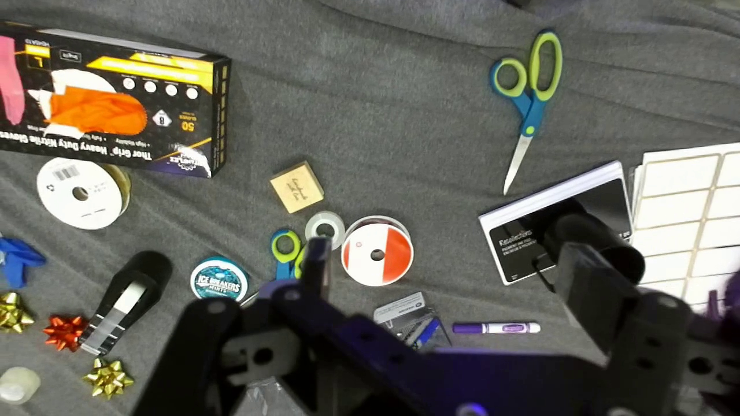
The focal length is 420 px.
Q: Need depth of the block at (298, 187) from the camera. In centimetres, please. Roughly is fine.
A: 53 centimetres
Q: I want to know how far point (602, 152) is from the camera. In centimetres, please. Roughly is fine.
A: 56 centimetres
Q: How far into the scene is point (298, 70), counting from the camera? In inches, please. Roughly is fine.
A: 19 inches
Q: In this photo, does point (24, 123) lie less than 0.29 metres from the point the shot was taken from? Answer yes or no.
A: no
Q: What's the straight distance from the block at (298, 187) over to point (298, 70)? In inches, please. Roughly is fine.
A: 6 inches
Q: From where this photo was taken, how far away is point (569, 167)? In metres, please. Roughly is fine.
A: 0.57 metres
